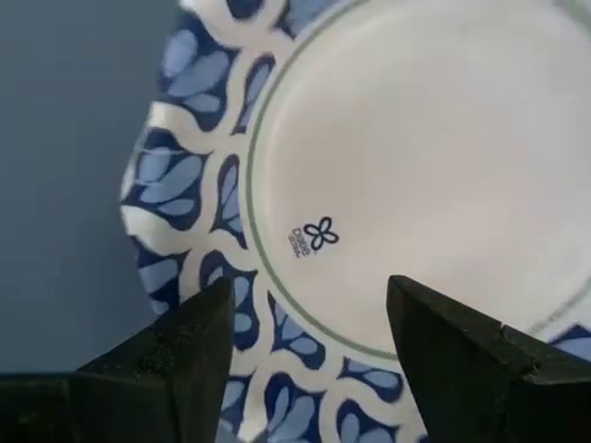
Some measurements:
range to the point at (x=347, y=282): 6.0 inches
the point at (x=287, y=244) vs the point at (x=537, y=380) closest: the point at (x=537, y=380)
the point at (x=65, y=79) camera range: 5.2 inches
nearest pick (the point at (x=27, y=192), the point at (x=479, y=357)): the point at (x=479, y=357)
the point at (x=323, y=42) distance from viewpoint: 5.1 inches
